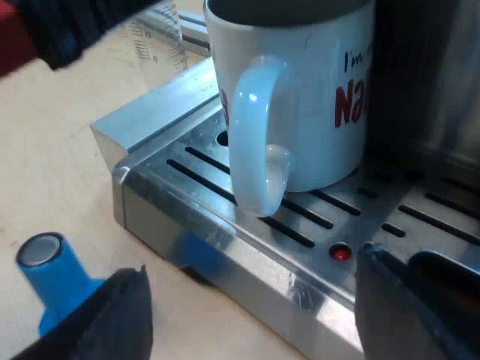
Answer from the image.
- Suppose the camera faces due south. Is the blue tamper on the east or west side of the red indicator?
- east
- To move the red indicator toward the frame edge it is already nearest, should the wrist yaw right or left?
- left
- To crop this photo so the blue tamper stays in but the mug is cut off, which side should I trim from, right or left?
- right
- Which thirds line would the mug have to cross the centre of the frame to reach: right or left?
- left
